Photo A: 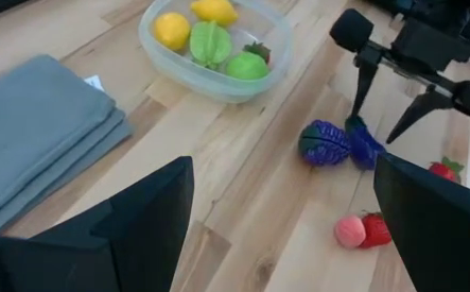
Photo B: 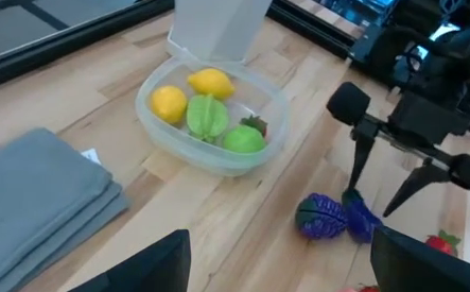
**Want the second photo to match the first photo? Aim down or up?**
down

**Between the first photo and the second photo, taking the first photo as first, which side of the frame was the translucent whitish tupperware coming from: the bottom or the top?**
the top

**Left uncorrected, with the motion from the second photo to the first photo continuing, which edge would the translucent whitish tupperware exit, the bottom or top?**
top

